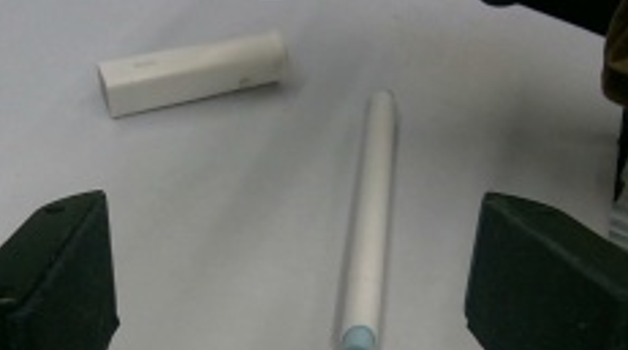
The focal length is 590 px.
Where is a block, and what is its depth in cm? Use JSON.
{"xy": [191, 69], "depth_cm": 27.1}
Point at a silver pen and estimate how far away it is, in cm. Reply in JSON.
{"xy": [368, 226], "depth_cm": 23.9}
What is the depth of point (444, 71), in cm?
32.4
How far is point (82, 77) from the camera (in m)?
0.292
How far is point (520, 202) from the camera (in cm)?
10.1
